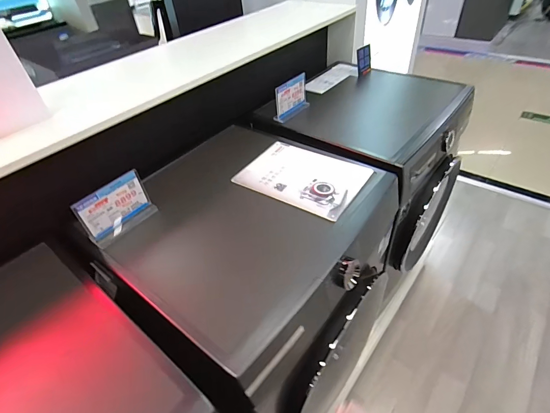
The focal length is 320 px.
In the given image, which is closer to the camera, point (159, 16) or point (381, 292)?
point (381, 292)

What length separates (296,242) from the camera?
43.50 inches

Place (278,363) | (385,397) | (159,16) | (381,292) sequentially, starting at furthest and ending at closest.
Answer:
(159,16), (385,397), (381,292), (278,363)

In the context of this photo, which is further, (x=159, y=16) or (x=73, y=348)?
(x=159, y=16)

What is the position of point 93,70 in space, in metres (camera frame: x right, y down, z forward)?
(-0.629, -0.471, 1.116)

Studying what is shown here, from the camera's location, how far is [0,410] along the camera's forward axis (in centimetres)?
62.1

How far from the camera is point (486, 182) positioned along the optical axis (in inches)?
86.66

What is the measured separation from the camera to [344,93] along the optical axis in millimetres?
1340

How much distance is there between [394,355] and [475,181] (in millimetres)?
1449

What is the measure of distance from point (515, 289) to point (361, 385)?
0.893 meters

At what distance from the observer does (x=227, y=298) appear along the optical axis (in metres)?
1.078

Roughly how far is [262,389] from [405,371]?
1.051 meters

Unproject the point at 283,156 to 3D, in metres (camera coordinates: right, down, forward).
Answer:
(0.024, -0.141, 0.901)

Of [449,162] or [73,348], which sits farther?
[449,162]

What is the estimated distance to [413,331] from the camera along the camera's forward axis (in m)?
1.441

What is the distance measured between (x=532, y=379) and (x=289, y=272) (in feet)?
3.760

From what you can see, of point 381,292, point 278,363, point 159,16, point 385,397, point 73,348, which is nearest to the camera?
point 278,363

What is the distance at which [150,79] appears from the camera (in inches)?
49.31

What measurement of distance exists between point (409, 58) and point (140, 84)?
173.2 cm

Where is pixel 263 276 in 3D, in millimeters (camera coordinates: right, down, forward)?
(-40, 241, 1112)

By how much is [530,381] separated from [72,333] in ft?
5.531

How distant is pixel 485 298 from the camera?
5.082 ft

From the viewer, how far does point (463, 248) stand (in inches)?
72.50
